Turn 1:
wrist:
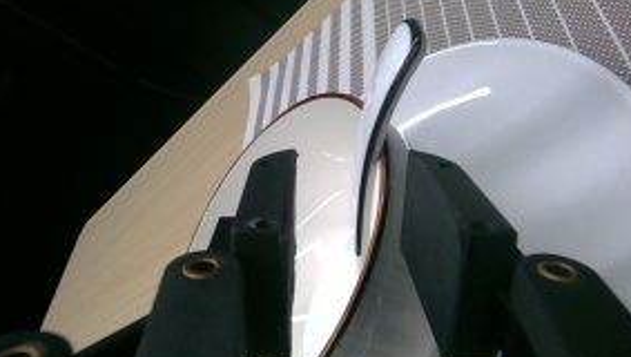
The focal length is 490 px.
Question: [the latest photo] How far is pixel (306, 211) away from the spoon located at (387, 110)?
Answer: Approximately 0.11 meters.

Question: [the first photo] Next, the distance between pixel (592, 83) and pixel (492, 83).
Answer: That's roughly 0.04 meters.

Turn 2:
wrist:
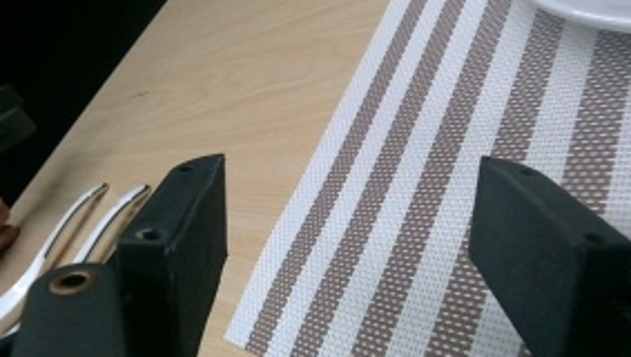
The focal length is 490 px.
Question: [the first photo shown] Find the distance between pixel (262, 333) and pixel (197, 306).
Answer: approx 0.02 meters

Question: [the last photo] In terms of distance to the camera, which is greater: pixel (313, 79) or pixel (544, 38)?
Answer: Looks like pixel (313, 79).

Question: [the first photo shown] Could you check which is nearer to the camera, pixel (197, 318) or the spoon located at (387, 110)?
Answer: Pretty sure it's pixel (197, 318).

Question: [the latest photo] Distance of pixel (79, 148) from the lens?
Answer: About 0.51 meters from the camera.

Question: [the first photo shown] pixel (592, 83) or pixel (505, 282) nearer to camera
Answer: It looks like pixel (505, 282) is nearer.

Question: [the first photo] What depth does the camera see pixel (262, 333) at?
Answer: About 0.08 meters.

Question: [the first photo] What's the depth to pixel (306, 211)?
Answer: Somewhere near 0.20 meters.

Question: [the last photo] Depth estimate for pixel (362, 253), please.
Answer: The camera is 0.16 meters from pixel (362, 253).

